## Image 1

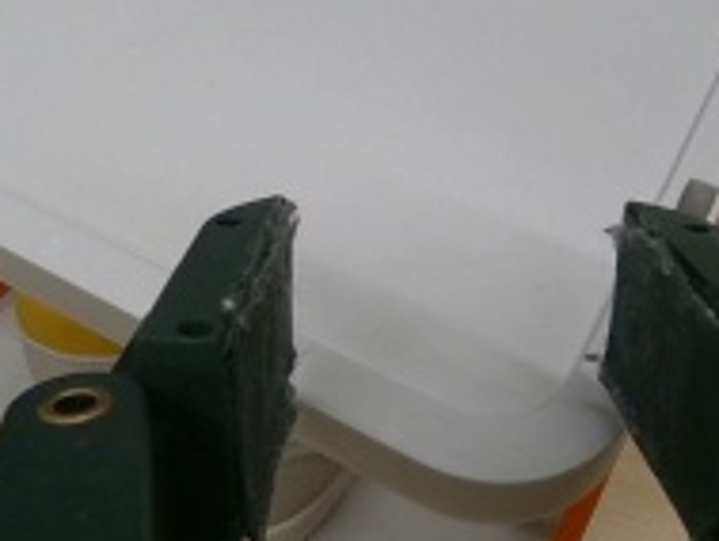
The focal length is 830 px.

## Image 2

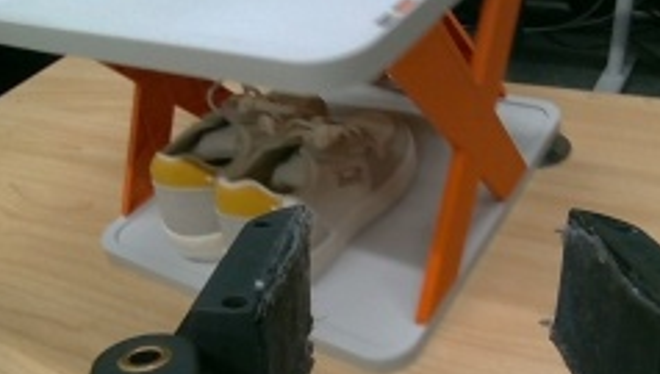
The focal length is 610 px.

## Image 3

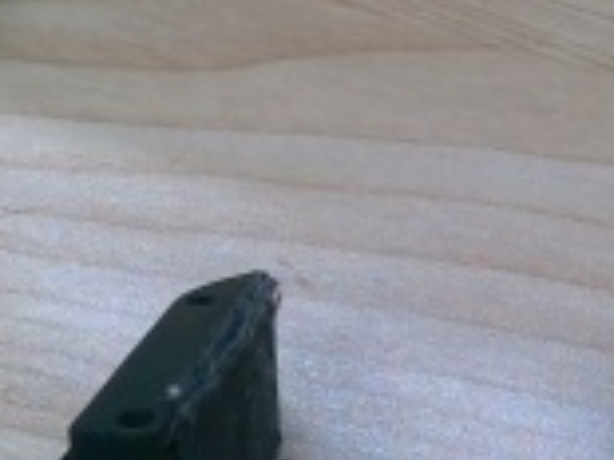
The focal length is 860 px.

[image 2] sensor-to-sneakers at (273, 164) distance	0.354 metres.
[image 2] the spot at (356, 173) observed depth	0.359 metres.
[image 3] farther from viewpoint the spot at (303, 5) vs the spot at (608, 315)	The spot at (303, 5).
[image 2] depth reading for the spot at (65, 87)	0.644 metres.
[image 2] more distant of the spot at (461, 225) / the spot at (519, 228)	The spot at (519, 228).
